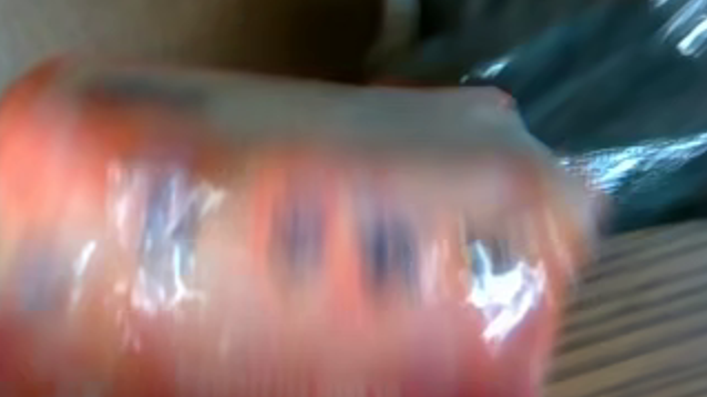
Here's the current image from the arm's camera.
If I'm looking through this camera, how far away is the point at (x=295, y=27), in mm?
113

If I'm looking through this camera, how far away is the shiny red pack near (x=280, y=342), in mm?
64

If I'm looking through this camera, how far away is the point at (x=187, y=311), in mm?
63

If I'm looking through this camera, how far away is the point at (x=142, y=12), in mm?
107

If I'm looking through this camera, how far away is the point at (x=295, y=49), in mm?
115

